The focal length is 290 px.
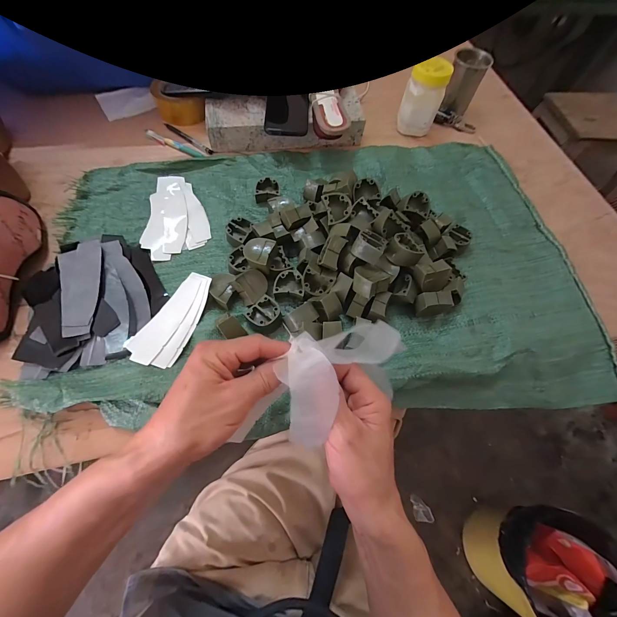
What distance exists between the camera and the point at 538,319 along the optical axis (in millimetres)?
421

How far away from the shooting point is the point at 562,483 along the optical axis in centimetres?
100.0

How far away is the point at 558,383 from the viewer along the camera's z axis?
0.412 m

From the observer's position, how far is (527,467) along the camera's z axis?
1.013m

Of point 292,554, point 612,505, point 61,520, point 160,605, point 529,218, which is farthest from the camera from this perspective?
point 612,505

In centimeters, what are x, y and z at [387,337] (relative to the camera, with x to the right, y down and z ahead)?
(7.2, 2.6, 26.2)

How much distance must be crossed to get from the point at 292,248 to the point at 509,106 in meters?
0.608

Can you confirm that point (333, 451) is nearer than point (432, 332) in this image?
Yes

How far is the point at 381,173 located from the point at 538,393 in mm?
447

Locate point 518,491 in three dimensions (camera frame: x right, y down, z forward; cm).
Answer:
(71.4, 62.3, 97.9)

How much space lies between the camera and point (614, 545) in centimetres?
66.5

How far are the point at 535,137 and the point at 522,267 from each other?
0.326m

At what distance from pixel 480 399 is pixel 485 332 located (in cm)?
9.6

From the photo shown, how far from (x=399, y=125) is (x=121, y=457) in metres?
0.714

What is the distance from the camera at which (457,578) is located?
0.876 meters

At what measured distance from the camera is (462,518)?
932mm

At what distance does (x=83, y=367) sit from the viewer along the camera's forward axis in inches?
14.27

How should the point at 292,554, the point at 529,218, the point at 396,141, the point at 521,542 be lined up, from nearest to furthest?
the point at 292,554
the point at 529,218
the point at 396,141
the point at 521,542

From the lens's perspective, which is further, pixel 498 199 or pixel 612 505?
pixel 612 505

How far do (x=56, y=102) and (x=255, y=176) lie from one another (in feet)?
1.461

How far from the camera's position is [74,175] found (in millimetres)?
528

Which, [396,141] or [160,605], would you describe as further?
[396,141]

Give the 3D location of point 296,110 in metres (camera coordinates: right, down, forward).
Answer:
(-0.024, -0.404, 0.588)
